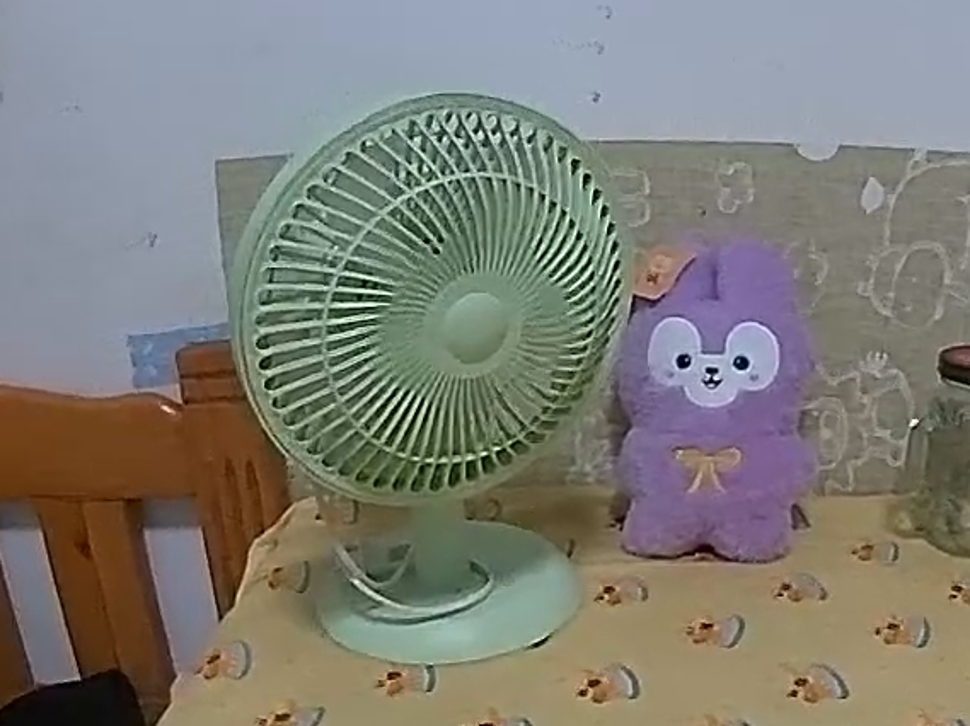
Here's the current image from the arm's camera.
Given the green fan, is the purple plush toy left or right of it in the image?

Right.

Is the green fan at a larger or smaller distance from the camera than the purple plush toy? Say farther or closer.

Closer.

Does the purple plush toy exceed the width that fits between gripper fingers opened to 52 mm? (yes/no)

Yes.

